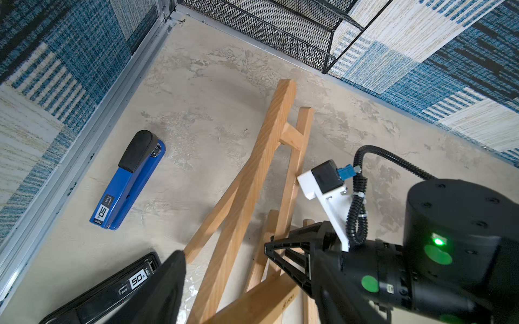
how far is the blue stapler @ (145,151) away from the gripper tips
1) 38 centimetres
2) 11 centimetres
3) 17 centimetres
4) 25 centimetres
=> 4
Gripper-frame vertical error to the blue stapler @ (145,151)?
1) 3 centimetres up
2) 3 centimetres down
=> 2
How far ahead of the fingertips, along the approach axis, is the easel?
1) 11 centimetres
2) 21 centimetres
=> 1
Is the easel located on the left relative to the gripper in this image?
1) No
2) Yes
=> 1
